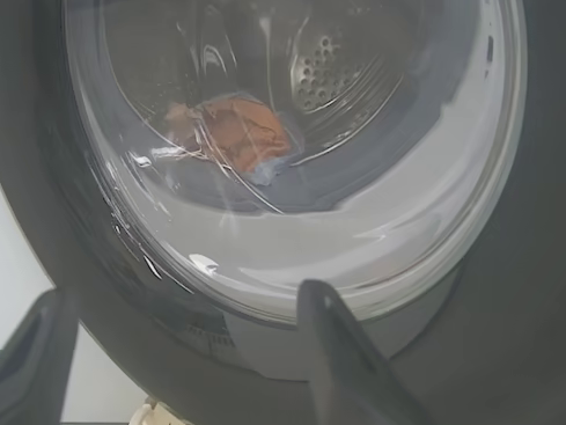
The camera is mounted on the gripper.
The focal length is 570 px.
**Measure how far the spot at (37, 139) and the spot at (188, 350) are from each other.
[1] 16.8 in
[2] 8.3 in**
[2] 8.3 in

**At what distance from the camera does the spot at (12, 56) appear?
[1] 16.1 in
[2] 28.3 in
[3] 9.2 in**
[1] 16.1 in

**Looking at this photo, what's the depth of the spot at (323, 59)?
[1] 21.1 in
[2] 10.4 in
[3] 14.8 in**
[1] 21.1 in

**Please tell me the depth of the spot at (366, 129) as seen from the camera.
[1] 5.4 in
[2] 10.8 in
[3] 21.6 in**
[3] 21.6 in

